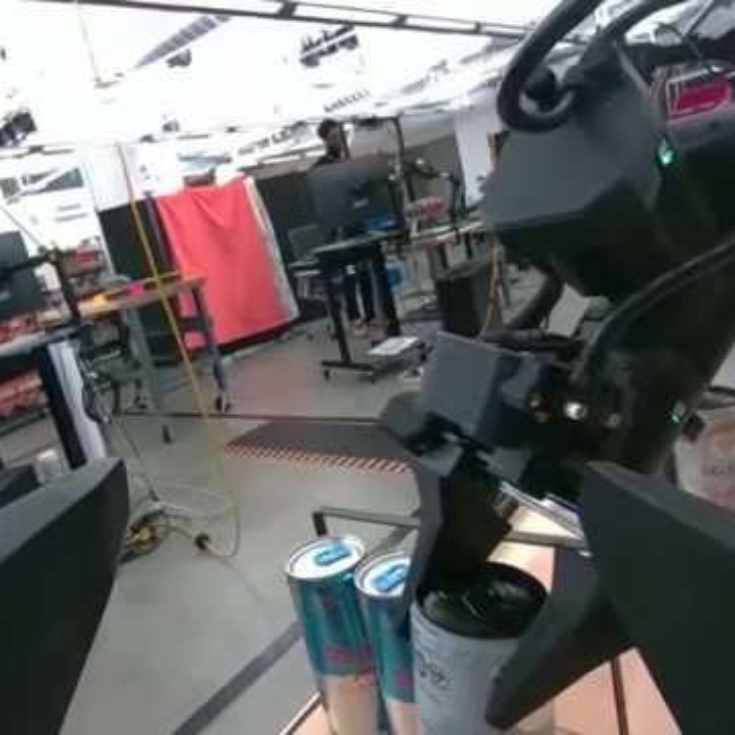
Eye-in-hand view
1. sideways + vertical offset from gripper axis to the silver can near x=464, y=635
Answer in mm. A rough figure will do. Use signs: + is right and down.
[54, 126]
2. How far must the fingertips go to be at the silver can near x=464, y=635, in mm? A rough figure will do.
174
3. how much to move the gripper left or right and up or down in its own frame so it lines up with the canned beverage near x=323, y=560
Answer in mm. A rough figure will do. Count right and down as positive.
[6, 191]
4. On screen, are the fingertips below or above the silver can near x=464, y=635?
above
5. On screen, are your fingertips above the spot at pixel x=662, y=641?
yes
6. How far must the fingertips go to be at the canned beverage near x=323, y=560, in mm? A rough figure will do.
312
